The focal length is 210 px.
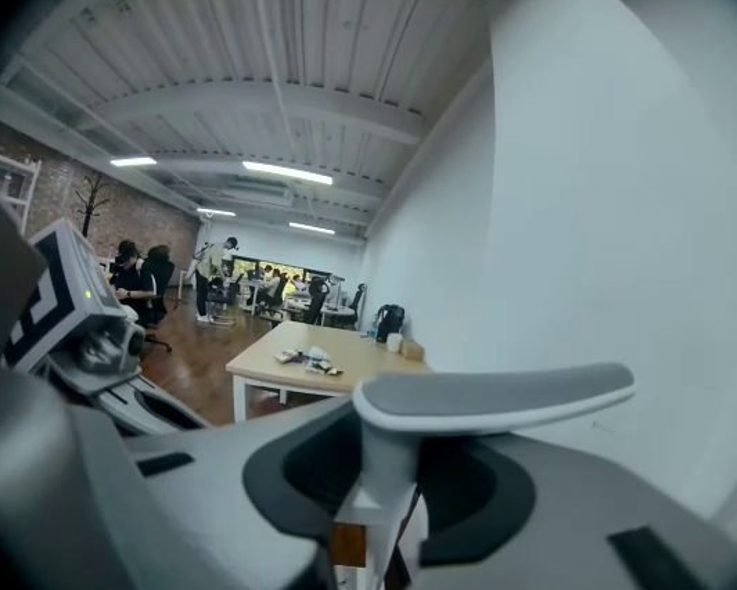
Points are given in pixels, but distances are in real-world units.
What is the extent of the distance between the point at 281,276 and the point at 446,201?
389.6 centimetres

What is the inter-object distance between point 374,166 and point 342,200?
4.319 feet

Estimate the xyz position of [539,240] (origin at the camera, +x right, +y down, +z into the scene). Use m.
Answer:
(0.345, -0.113, 0.336)

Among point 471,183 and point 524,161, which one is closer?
point 524,161

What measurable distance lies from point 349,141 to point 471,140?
1993 mm

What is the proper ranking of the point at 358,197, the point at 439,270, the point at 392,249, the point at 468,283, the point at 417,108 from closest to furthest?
the point at 468,283, the point at 439,270, the point at 417,108, the point at 392,249, the point at 358,197

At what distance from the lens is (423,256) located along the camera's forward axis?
1.588 meters

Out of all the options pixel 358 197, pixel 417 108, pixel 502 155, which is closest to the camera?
pixel 502 155

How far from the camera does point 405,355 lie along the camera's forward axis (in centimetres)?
129.8

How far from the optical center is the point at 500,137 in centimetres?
47.0

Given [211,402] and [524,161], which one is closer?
[524,161]

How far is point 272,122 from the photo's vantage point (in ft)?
7.170

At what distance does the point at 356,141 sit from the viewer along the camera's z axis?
7.948 feet

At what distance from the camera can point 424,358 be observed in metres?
1.271

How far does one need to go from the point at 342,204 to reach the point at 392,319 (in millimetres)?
3520

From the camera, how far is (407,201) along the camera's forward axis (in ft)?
7.373

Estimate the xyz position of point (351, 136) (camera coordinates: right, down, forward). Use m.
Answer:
(-0.265, -2.044, 2.325)

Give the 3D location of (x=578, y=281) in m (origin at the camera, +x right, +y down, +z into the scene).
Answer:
(0.343, -0.021, 0.245)

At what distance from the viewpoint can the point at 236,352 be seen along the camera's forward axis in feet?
8.410

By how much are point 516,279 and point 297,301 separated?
116.44 inches

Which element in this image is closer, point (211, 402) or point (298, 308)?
point (211, 402)

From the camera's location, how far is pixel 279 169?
7.698 ft

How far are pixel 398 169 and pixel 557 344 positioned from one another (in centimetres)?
306.4
